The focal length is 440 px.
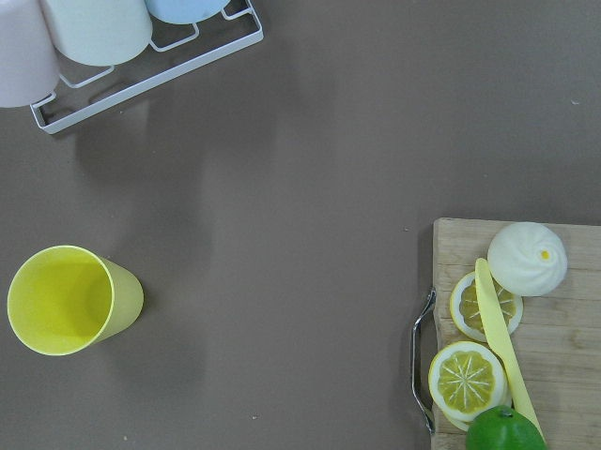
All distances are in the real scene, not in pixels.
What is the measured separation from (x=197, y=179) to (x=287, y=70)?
0.135 metres

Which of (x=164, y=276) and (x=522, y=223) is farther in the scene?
(x=164, y=276)

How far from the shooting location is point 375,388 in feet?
1.199

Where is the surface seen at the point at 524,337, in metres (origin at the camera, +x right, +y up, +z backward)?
(0.181, -0.090, -0.354)

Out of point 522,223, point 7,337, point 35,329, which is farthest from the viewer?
point 7,337

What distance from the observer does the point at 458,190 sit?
39.3 centimetres

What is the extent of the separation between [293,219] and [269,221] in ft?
0.069

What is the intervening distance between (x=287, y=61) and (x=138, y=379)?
31.8cm

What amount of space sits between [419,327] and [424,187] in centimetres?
12.4

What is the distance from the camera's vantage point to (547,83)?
1.340 ft

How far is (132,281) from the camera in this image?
366 mm

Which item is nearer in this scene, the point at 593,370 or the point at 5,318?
the point at 593,370

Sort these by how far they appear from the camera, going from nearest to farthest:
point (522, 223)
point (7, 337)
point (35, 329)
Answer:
point (35, 329) < point (522, 223) < point (7, 337)

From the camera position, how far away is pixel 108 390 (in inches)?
14.56

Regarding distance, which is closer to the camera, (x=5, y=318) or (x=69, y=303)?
(x=69, y=303)

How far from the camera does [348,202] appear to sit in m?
0.393

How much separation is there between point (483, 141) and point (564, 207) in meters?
0.093

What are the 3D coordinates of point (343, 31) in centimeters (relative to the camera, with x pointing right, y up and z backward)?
(4.1, 19.0, -42.3)

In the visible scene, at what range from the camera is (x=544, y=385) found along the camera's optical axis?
0.348m

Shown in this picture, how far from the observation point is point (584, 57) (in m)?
0.412

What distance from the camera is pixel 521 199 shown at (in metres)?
0.390

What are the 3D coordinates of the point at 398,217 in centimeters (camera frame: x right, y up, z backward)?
(8.7, 0.9, -39.0)

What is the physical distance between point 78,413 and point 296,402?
0.184 m
